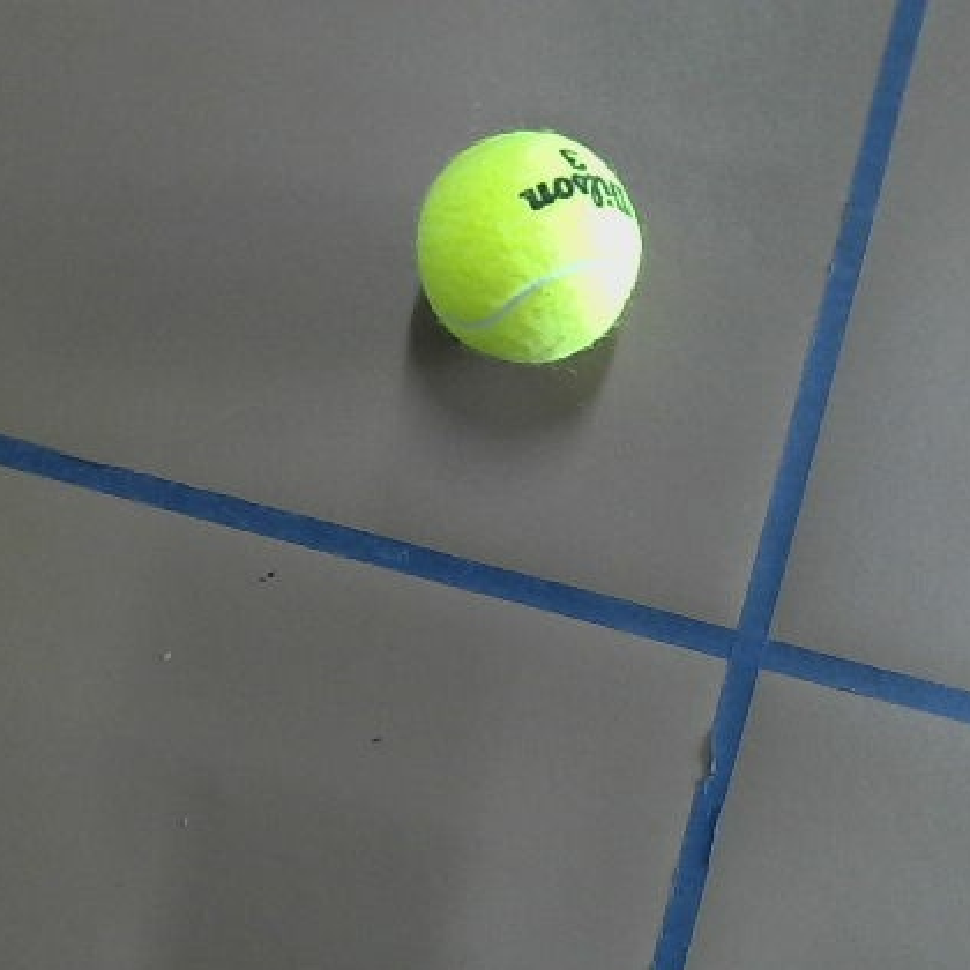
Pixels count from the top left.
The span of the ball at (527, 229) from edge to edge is 7 centimeters.
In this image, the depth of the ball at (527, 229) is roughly 30 centimeters.
